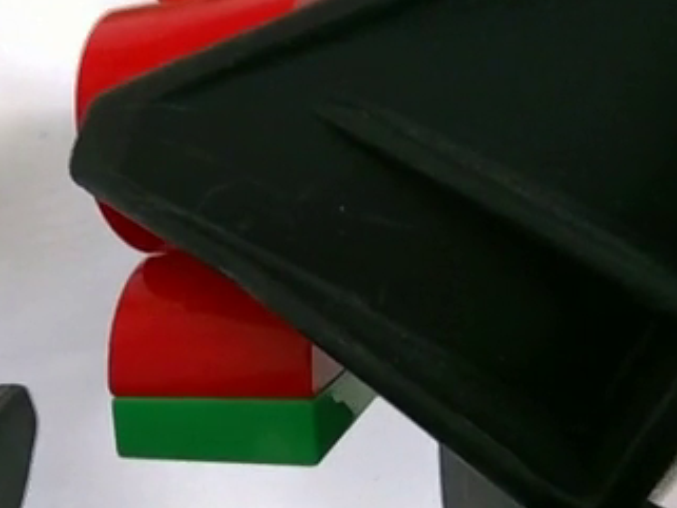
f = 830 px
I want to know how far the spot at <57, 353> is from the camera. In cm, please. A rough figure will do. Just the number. 25
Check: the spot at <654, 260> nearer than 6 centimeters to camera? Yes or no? no
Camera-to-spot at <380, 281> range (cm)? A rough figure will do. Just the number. 10
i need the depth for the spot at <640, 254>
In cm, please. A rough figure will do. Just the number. 8
